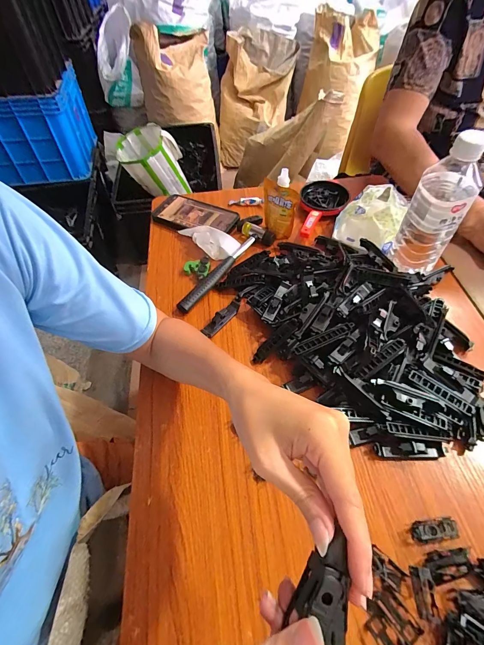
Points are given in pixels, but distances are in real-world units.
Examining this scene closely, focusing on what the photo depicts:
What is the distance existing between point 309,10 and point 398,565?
7.922 feet

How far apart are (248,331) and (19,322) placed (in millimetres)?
285

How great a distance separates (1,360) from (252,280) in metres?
0.33

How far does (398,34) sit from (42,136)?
1831mm

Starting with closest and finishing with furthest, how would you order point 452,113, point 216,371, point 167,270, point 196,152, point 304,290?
point 216,371, point 304,290, point 167,270, point 452,113, point 196,152

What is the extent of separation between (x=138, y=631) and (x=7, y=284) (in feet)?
1.04

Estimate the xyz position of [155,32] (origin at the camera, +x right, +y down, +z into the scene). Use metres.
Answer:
(-0.396, -1.332, 1.442)

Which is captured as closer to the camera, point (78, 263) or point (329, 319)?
point (78, 263)

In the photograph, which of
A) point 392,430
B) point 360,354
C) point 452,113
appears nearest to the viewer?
point 392,430

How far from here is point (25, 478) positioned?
0.27 meters

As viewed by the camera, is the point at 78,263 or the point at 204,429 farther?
the point at 204,429

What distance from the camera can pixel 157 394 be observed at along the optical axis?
1.332ft

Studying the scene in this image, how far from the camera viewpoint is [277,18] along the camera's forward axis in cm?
186.9

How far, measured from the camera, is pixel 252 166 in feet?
4.85

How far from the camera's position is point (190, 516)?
331 mm

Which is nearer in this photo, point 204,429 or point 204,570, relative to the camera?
point 204,570

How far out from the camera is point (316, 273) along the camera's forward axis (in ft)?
1.55

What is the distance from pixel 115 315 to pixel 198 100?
1658mm

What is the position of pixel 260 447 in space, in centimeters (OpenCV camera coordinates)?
(1.1, 7.6, 19.1)

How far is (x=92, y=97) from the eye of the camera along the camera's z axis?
160.3 centimetres

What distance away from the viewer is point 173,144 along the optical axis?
1.14 meters

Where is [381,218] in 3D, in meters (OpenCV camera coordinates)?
(0.229, -0.171, 0.515)

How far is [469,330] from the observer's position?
44.9cm
